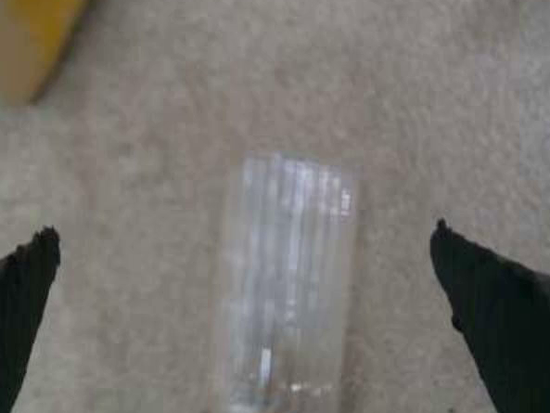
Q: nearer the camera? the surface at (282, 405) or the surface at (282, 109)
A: surface at (282, 405)
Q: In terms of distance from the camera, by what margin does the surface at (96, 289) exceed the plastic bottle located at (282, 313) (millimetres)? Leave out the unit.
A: 30
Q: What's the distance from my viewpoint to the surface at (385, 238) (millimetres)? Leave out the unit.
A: 208
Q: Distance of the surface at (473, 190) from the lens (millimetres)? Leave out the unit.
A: 205
